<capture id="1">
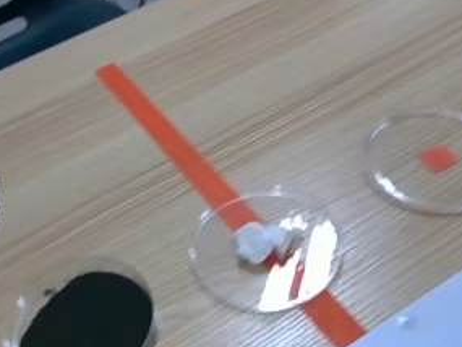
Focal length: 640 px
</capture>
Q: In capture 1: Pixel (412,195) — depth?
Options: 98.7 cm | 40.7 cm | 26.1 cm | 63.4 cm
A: 40.7 cm
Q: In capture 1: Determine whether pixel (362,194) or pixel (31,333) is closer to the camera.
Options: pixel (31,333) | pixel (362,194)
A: pixel (31,333)
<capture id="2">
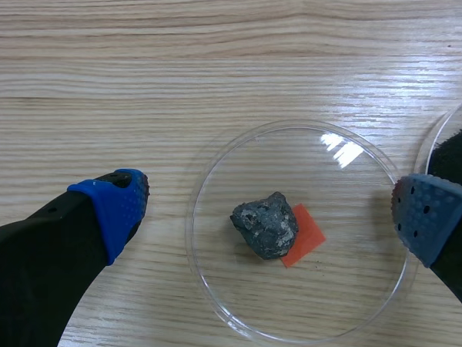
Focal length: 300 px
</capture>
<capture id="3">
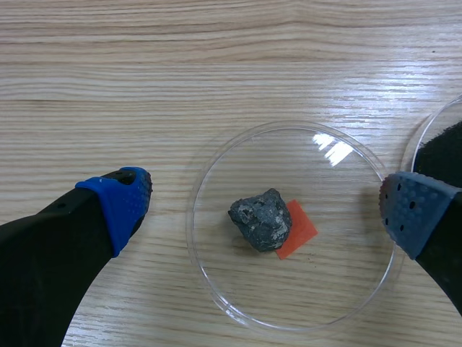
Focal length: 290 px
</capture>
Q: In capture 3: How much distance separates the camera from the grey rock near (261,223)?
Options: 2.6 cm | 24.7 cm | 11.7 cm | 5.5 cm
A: 11.7 cm
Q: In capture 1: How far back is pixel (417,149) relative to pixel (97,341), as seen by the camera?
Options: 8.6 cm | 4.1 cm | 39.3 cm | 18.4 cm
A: 8.6 cm
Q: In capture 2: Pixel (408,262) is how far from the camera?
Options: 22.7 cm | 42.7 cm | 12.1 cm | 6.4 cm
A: 12.1 cm
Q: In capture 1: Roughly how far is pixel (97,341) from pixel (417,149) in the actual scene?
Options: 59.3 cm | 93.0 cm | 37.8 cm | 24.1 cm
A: 24.1 cm
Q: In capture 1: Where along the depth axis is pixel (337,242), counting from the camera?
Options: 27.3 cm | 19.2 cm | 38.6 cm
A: 38.6 cm
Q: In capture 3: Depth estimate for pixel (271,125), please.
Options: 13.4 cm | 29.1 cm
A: 13.4 cm
